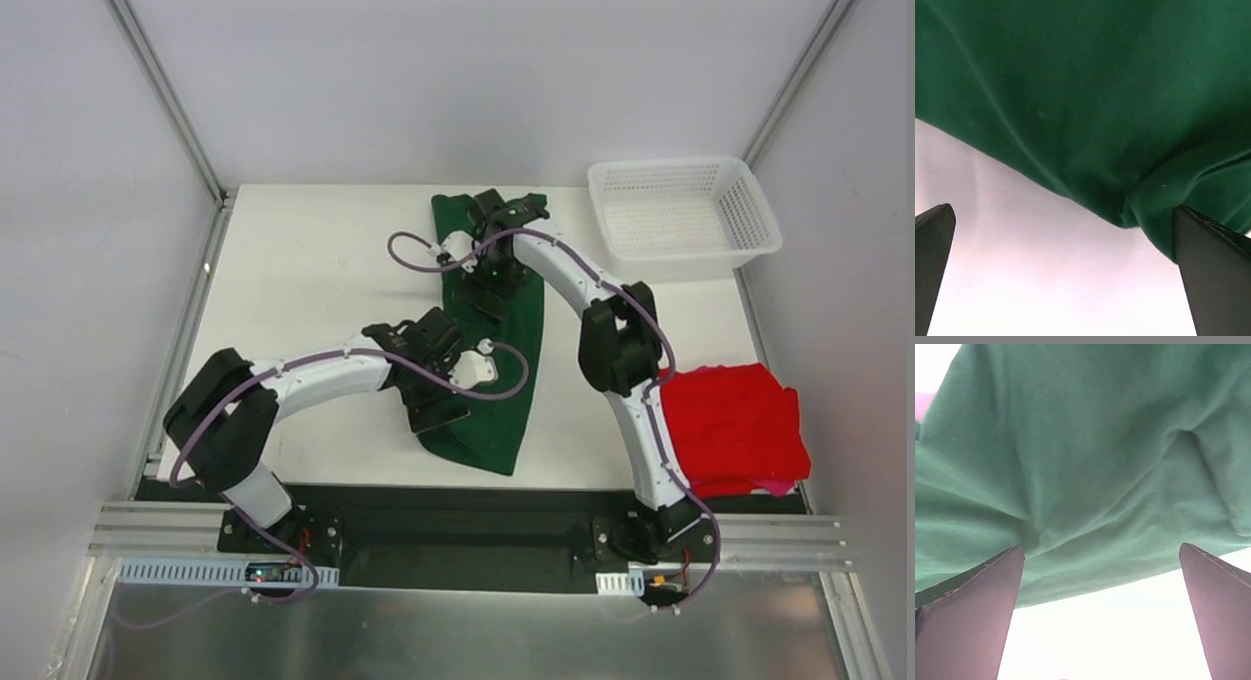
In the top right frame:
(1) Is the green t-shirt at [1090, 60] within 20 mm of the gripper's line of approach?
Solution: no
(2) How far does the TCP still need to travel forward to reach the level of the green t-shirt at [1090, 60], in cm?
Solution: 3.3
